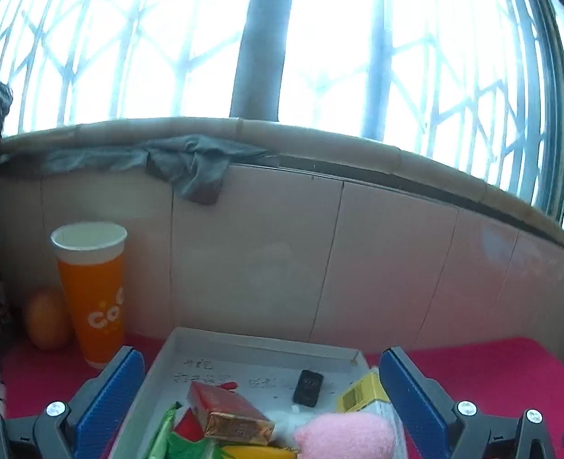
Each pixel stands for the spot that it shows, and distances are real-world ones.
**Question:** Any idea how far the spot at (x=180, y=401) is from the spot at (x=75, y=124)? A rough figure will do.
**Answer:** 38 cm

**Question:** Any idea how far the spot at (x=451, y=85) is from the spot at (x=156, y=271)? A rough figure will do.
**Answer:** 75 cm

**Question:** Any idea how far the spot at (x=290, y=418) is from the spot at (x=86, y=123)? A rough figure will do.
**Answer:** 41 cm

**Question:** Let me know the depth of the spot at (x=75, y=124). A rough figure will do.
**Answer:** 28 cm

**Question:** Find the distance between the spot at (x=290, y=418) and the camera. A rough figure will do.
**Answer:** 21 cm

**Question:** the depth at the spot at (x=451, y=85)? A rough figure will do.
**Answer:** 54 cm

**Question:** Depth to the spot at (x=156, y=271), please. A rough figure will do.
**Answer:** 32 cm

